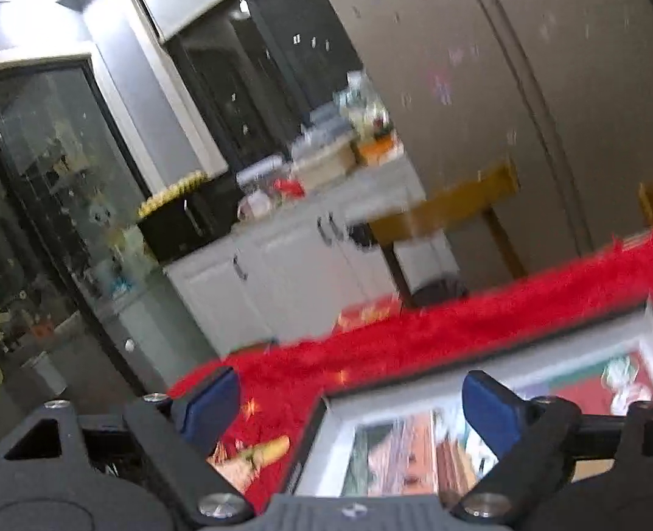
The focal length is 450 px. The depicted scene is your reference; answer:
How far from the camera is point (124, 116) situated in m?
2.328

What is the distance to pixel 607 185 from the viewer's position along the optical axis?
3.886 ft

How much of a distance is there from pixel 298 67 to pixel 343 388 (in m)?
2.007

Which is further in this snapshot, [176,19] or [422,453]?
[176,19]

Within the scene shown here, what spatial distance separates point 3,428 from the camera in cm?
129.3

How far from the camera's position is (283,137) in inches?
89.65

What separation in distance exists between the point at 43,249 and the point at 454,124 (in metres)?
1.735

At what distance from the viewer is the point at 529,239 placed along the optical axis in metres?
1.328

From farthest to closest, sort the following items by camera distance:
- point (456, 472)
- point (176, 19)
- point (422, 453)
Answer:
1. point (176, 19)
2. point (422, 453)
3. point (456, 472)

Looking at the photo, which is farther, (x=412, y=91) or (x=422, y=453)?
(x=412, y=91)

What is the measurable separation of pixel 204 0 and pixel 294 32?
541mm

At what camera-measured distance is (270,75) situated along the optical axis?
217.1cm

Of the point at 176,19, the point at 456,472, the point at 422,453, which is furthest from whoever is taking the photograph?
the point at 176,19

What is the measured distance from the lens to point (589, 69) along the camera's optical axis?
42.19 inches

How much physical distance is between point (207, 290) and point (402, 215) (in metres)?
1.358

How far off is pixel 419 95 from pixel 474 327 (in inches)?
38.18

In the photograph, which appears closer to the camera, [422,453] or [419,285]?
[422,453]

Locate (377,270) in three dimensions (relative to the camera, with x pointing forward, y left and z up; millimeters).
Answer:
(1911, -212, -19)

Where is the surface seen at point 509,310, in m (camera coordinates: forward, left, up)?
(0.456, -0.195, -0.048)

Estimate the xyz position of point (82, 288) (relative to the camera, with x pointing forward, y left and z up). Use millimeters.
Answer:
(1873, 1123, -103)

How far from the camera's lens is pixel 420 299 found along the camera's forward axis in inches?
68.47

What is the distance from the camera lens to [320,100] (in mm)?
2133

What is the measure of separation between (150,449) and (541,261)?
1.460m
